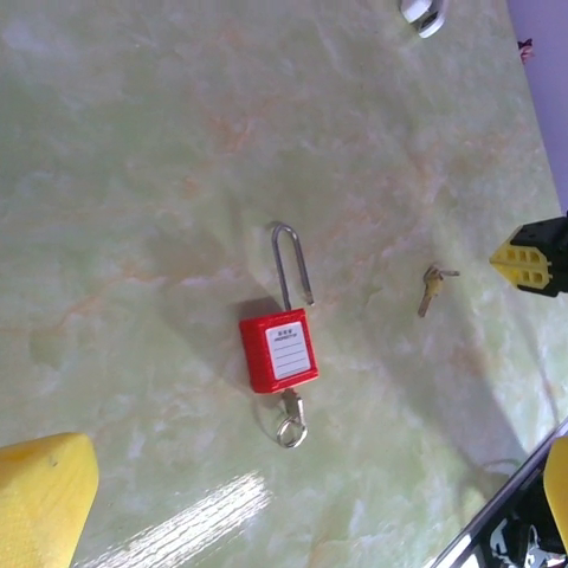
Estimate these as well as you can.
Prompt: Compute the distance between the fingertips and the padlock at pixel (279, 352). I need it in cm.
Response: 18.4 centimetres.

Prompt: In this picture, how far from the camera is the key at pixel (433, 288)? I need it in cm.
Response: 42.2 centimetres.

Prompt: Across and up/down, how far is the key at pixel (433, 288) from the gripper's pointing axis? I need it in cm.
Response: Right 10.1 centimetres / down 13.7 centimetres.

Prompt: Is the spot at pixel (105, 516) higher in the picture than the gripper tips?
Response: No.

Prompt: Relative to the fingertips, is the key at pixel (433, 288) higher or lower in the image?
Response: Higher.

